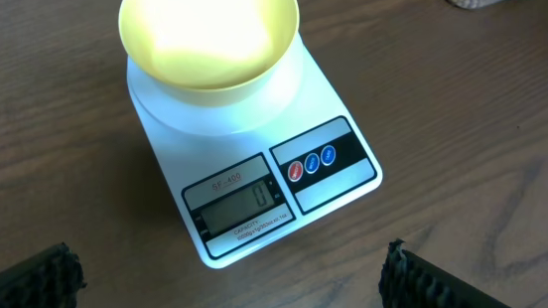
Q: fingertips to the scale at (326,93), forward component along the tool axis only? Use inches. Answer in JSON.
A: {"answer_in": 7.3}
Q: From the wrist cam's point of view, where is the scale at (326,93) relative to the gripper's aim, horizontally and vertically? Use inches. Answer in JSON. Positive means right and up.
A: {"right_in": 3.0, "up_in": 0.1}
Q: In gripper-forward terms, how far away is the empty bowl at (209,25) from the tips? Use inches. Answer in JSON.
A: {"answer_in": 8.0}
